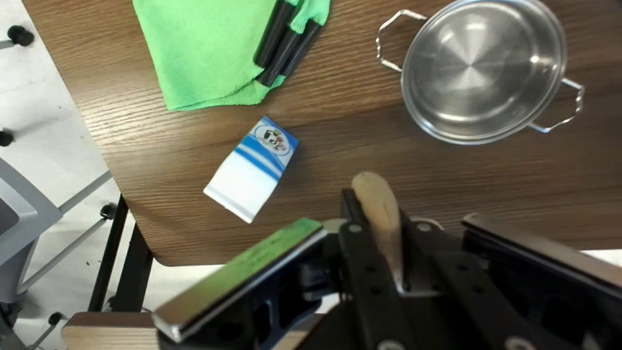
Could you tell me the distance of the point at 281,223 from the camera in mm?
367

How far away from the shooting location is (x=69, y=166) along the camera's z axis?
1321 mm

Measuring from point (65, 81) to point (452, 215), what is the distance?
383 millimetres

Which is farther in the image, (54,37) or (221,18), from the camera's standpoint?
(54,37)

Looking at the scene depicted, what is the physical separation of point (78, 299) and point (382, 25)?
1.964m

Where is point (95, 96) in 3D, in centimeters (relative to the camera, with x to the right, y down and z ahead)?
(-20.7, -7.6, 34.2)

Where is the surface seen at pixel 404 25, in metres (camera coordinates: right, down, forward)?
(0.068, -0.110, 0.260)

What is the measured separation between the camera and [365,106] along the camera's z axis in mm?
293

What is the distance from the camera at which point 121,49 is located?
315mm

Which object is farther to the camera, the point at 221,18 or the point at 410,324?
the point at 221,18

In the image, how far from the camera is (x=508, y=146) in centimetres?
28.3

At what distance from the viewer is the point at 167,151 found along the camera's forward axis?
1.164 ft

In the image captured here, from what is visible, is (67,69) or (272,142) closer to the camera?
(272,142)

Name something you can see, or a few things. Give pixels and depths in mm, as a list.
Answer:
- steel pot (481, 73): 254 mm

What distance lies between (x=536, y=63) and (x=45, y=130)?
148.8 cm

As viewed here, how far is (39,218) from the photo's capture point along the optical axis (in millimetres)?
803

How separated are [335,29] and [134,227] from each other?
0.319 metres

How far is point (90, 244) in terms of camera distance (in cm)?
148.8
